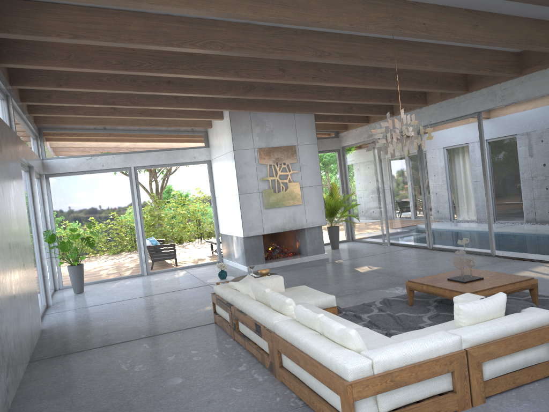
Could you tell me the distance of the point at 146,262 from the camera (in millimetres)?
11715

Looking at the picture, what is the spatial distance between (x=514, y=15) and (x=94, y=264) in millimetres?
9812

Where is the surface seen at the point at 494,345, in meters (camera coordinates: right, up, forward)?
(1.61, -1.03, 3.49)

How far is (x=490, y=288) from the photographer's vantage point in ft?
17.5

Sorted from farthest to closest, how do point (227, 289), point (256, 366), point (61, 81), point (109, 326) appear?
point (61, 81) → point (109, 326) → point (227, 289) → point (256, 366)

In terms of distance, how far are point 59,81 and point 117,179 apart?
427 cm

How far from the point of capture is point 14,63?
20.4ft

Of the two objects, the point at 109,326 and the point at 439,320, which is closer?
the point at 439,320

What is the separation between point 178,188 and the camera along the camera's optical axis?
39.5ft

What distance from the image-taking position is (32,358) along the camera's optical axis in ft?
19.2

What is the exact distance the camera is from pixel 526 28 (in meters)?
6.30

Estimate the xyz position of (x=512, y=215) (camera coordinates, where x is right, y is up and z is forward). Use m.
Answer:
(6.84, -0.27, 13.65)

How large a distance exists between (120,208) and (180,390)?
7.93 metres

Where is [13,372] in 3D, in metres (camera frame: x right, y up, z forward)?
(-2.62, -1.67, 4.77)

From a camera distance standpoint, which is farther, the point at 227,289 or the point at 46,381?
the point at 227,289

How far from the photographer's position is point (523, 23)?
628 centimetres

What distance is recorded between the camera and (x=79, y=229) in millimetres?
11214

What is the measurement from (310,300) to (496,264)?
405 centimetres

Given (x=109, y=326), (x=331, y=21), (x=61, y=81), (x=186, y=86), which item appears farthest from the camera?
(x=186, y=86)

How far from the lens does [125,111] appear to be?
10003 mm

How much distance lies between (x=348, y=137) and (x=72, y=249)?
7608 mm

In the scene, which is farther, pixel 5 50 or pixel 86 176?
pixel 86 176

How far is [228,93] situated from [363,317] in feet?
15.3
